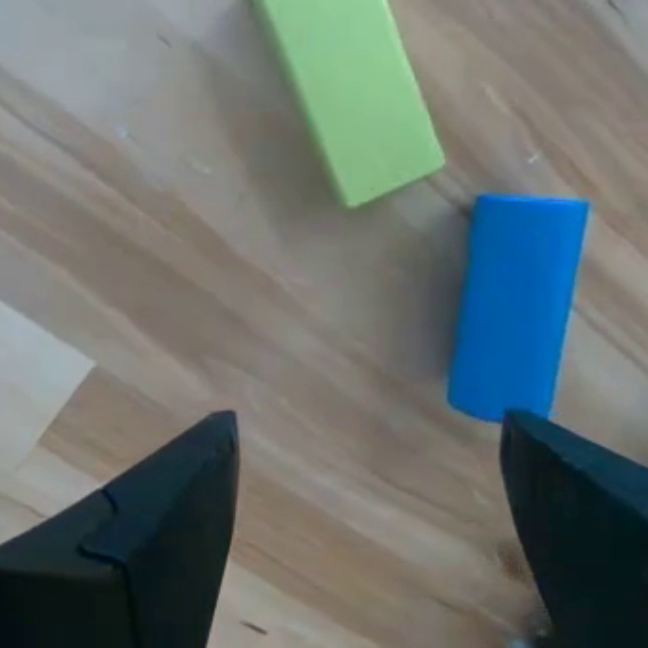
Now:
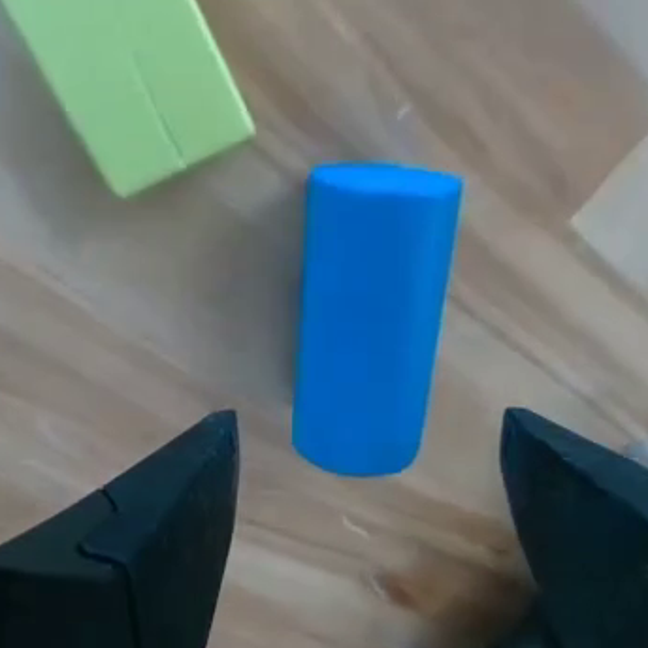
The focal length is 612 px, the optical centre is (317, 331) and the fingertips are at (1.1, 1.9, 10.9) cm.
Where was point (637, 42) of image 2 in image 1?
out of view
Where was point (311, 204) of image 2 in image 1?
[477, 220]
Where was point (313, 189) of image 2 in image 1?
[479, 208]
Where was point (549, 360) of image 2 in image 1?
[638, 354]
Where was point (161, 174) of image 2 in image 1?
[380, 191]
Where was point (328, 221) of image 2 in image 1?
[489, 232]
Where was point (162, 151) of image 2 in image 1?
[385, 176]
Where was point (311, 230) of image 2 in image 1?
[475, 240]
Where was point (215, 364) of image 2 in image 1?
[388, 345]
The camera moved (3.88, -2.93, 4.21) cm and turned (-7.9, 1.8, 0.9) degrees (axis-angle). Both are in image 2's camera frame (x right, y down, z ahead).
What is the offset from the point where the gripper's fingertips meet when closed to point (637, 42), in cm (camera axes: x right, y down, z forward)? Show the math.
Same point in image 1: out of view, so can't triangulate
Depth by eye ~ 12.9 cm
Right of the camera = (x - centre x) * depth / focal length = (637 - 317) * 12.9 / 612 = 6.7 cm
Down from the camera = (y - centre y) * depth / focal length = (42 - 331) * 12.9 / 612 = -6.1 cm
From the fingertips = (right, down, depth) - fingertips = (6.7, -6.1, 12.9) - (1.1, 1.9, 10.9) = (5.6, -8.0, 2.0) cm
Between the fingers? no
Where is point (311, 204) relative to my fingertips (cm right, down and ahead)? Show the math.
Same point in image 1: (477, 220)
Lens distortion: small
Corrected for the turn = (477, 220) rotated by (7.9, -1.8, -0.9) degrees = (459, 129)
Disparity in x = 459 - 311 = 148 px
Pixels from centre = 459 - 317 = 142 px
Depth = (focal length * move right - pixels from centre * move ahead) / disparity = (612 * 3.88 - 142 * 4.21) / 148 = (2374.56 - 597.82) / 148 = 1776.74 / 148 = 12.0 cm
Right of the camera = (x - centre x) * depth / focal length = (311 - 317) * 12.0 / 612 = -0.1 cm
Down from the camera = (y - centre y) * depth / focal length = (204 - 331) * 12.0 / 612 = -2.5 cm
From the fingertips = (right, down, depth) - fingertips = (-0.1, -2.5, 12.0) - (1.1, 1.9, 10.9) = (-1.2, -4.4, 1.1) cm
Between the fingers? no
